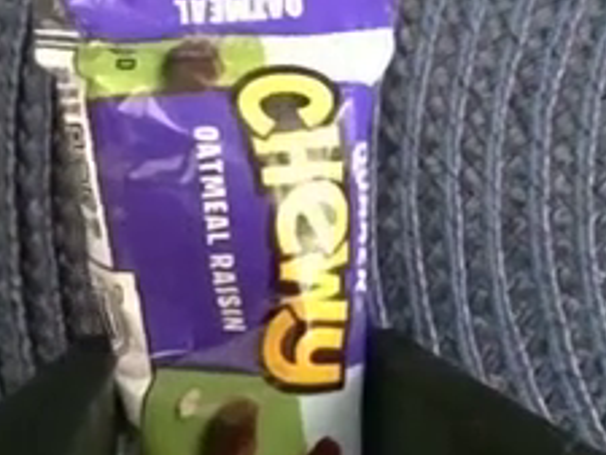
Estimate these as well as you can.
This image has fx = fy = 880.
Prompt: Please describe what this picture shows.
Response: A purple and green packet of Chewy oatmeal raisin bar lies on a blue-grey woven surface, with the dark, blurred tips of a gripper on either side of its lower end.

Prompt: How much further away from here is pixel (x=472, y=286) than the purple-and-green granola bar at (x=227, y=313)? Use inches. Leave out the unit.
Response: 0.9

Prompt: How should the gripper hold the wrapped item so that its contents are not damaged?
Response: Gently, by its sides

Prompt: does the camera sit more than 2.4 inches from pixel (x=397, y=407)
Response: yes

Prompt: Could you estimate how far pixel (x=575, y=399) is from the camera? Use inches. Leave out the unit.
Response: 4.4

